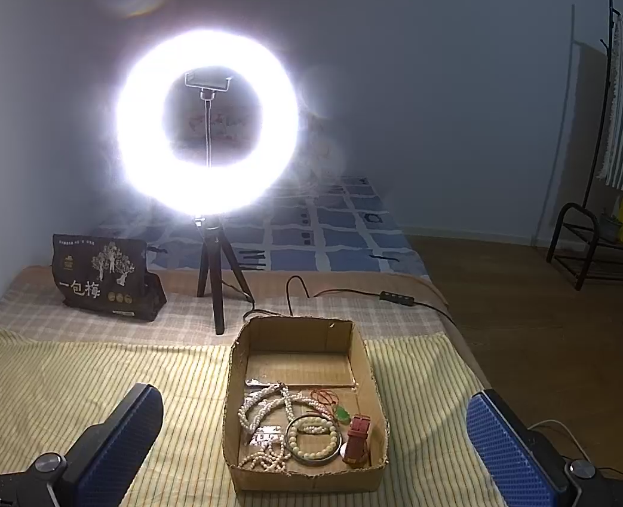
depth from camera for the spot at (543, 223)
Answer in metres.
1.959
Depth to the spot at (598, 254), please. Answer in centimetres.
183.0
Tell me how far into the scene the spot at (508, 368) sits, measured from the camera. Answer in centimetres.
102.5
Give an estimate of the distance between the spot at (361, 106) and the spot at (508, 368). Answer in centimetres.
133.4
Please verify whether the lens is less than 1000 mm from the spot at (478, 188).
No.
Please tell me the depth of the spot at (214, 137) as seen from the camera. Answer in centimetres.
52.8
